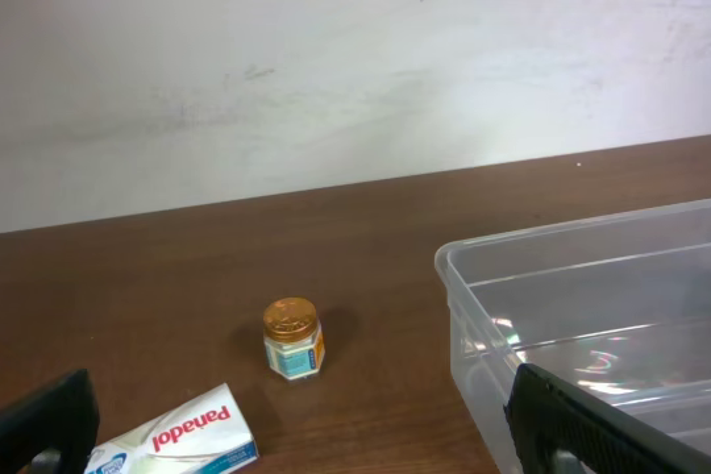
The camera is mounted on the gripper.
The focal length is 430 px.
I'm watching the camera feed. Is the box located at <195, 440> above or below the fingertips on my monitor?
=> The box located at <195, 440> appears below the fingertips in the frame.
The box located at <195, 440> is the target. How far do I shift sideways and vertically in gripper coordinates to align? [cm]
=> The alignment correction needed for the box located at <195, 440> in gripper coordinates is 6.6 centimetres left and 15.2 centimetres down.
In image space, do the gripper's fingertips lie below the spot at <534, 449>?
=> No.
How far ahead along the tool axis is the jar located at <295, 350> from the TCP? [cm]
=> The remaining forward travel before the fingers are even with the jar located at <295, 350> is 17.0 centimetres.
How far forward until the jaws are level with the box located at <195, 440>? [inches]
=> Along where the gripper points, the separation between its tips and the box located at <195, 440> is 4.2 inches.
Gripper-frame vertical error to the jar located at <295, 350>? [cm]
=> In gripper coordinates, the vertical correction needed to align with the jar located at <295, 350> is 13.6 centimetres down.
